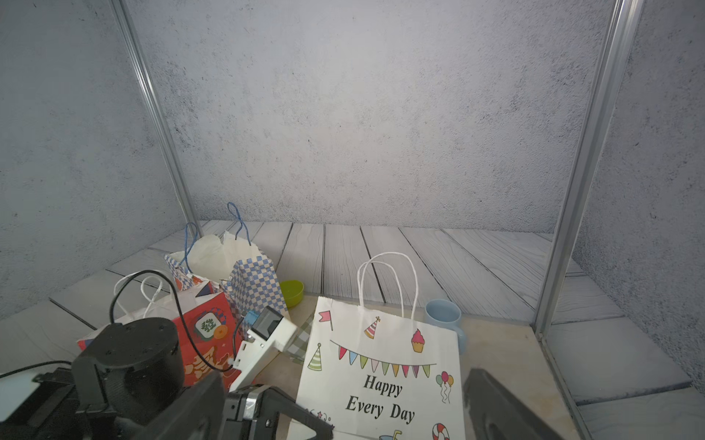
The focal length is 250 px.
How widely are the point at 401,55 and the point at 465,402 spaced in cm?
63.4

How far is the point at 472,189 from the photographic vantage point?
63.0cm

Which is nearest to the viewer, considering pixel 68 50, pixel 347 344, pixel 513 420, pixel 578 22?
pixel 513 420

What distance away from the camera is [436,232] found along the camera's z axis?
2.255 feet

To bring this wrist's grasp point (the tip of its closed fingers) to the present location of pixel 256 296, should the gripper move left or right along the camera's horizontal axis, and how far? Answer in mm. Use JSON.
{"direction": "left", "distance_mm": 227}

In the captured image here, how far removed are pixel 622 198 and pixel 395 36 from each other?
1.775 ft

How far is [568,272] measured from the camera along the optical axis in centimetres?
57.6

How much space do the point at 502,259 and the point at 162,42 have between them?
110.6 centimetres

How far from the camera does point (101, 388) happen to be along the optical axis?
20.7 centimetres

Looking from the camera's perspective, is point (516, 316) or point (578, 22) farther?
point (516, 316)

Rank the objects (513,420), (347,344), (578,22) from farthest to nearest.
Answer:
(578,22) > (347,344) > (513,420)

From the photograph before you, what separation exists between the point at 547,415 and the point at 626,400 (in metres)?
0.129

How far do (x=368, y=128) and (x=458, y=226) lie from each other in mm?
346

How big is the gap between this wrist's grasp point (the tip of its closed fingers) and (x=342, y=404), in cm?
20.2

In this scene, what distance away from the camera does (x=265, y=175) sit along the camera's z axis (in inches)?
31.54

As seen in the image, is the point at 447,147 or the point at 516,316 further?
the point at 516,316

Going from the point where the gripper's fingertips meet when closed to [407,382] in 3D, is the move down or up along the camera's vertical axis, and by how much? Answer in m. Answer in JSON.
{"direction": "down", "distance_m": 0.104}

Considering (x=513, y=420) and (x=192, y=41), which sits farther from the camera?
(x=192, y=41)

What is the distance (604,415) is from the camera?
0.421 m

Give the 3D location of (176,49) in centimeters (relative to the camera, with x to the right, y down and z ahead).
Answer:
(-49.4, -49.6, 70.7)

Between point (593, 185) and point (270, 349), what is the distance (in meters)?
0.675

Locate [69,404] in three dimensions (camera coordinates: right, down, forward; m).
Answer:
(-0.248, 0.140, 0.217)

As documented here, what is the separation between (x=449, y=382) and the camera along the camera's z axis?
28.0cm

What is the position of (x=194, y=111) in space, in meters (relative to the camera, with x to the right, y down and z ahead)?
(-0.483, -0.360, 0.773)

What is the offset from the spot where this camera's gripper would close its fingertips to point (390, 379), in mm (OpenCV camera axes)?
(46, 100, 178)

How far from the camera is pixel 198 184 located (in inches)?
35.07

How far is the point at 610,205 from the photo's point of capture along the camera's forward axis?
480 millimetres
